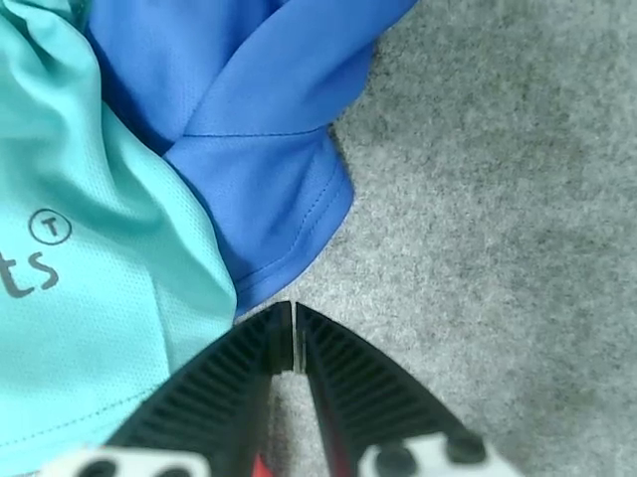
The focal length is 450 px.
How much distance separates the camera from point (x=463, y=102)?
18.7 cm
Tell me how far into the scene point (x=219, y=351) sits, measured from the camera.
10.7 cm
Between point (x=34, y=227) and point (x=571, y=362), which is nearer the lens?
point (x=34, y=227)
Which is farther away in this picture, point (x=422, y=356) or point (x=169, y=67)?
point (x=422, y=356)
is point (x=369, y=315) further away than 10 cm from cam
yep
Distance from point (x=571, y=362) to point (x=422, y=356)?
7.4 cm
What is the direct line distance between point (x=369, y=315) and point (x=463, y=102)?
10.4 cm
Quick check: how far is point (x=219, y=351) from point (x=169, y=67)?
9.7 cm
